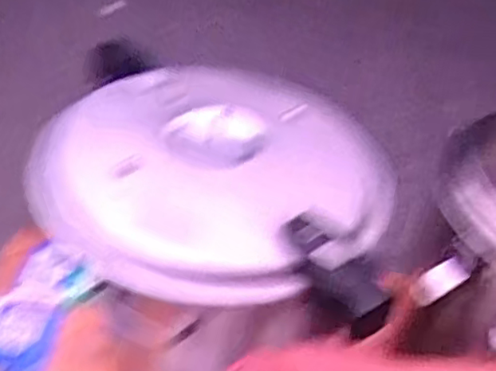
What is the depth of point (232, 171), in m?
0.569
